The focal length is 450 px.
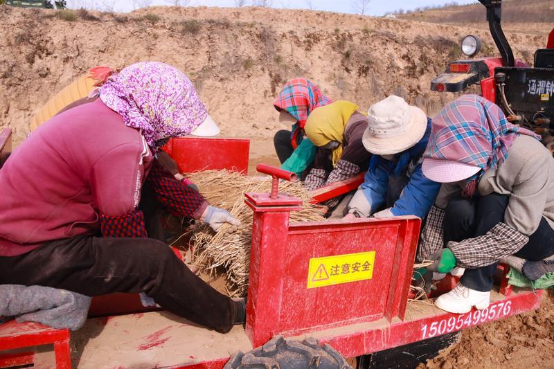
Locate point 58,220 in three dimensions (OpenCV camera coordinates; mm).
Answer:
(-822, 135, 1691)

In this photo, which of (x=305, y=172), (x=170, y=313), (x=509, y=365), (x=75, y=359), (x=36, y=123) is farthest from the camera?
(x=305, y=172)

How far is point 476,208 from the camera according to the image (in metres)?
2.25

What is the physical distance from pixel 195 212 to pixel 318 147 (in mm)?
1727

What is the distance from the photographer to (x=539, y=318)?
3.12 m

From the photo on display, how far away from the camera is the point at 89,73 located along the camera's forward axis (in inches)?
132

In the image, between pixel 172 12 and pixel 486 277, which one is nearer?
pixel 486 277

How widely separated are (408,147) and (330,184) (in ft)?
2.62

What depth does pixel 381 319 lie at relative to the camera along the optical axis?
2047mm

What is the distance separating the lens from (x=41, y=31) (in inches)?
367

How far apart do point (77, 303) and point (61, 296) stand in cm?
7

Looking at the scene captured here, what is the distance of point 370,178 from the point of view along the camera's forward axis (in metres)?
3.08

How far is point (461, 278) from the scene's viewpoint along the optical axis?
220cm

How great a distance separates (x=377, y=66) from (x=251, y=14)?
21.9 feet

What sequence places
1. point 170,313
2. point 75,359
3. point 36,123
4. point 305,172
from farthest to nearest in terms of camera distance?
point 305,172
point 36,123
point 170,313
point 75,359

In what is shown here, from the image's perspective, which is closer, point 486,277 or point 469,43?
point 486,277

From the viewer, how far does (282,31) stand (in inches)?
470

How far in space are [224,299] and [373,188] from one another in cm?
147

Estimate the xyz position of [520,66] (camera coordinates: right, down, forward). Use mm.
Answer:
(2661, -1287, 4914)

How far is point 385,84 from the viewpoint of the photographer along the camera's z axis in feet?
41.6

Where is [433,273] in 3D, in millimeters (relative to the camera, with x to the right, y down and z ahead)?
(783, 442, 2244)

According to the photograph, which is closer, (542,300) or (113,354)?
(113,354)

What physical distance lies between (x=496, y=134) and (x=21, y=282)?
2.10 m
